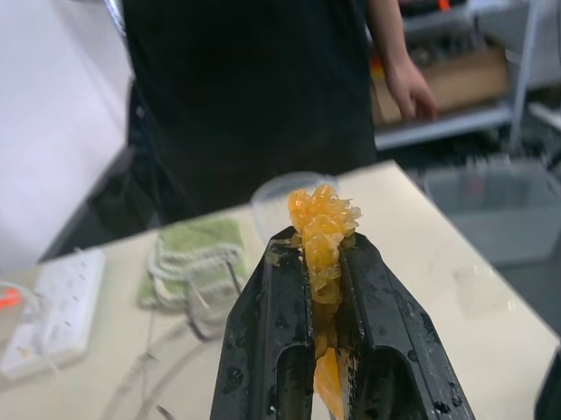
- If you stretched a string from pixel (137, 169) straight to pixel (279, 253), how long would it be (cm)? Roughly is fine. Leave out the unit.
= 97
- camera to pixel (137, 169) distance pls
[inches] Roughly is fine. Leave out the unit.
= 38
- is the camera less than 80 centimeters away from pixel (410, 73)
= Yes
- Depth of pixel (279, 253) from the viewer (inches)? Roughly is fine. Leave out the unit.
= 3
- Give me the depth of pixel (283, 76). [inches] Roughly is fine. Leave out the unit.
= 21
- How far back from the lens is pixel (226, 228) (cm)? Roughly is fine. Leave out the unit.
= 52
